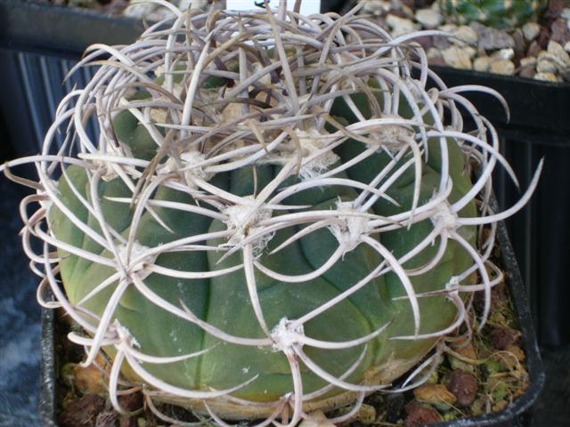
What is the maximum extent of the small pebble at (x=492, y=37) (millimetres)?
14
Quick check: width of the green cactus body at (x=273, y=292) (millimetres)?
70
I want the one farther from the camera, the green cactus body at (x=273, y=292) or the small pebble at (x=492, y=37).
small pebble
